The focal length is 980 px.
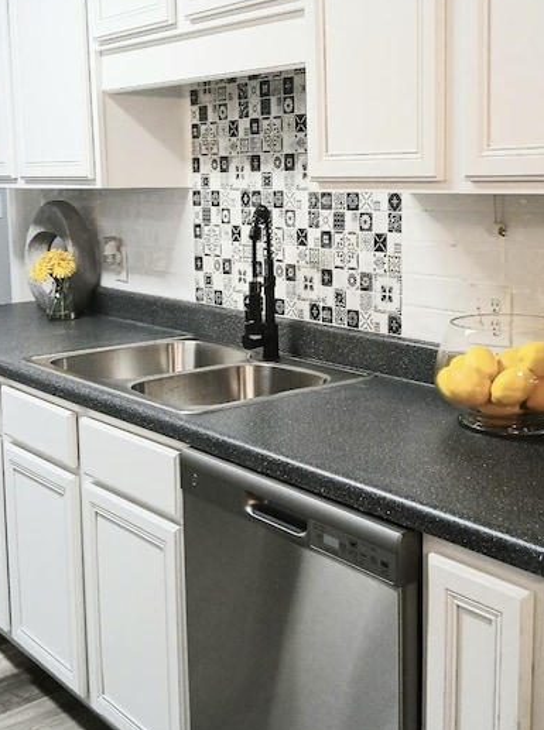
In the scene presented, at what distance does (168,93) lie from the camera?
9.27 ft

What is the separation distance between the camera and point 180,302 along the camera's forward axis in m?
2.98

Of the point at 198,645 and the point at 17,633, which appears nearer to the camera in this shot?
the point at 198,645

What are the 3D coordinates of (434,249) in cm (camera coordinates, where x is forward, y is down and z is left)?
(216, -26, -36)

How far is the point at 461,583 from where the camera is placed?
4.59 ft

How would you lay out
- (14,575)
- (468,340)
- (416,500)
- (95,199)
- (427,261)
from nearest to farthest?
(416,500)
(468,340)
(427,261)
(14,575)
(95,199)

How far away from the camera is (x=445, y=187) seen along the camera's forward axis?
1761 millimetres

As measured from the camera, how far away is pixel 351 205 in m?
2.36

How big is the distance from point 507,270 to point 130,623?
111cm

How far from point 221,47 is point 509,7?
2.71 feet

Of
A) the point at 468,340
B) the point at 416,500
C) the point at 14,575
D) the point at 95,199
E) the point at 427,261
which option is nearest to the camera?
the point at 416,500

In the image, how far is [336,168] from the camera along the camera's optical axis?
195 cm

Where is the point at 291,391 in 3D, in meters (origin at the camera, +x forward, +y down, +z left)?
(2.13, 0.06, -0.04)

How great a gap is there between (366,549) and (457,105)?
784 mm

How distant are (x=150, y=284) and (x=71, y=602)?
1120 millimetres

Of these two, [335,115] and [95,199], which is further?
[95,199]

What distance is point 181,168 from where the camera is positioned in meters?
2.90

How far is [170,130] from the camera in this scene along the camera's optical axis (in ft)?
9.38

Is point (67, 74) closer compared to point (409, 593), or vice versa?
point (409, 593)

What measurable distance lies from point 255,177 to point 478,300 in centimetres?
84

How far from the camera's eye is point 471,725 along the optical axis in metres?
1.41

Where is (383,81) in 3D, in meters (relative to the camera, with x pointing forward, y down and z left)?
(1.80, -0.53, -0.21)

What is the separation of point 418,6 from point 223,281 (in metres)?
1.27
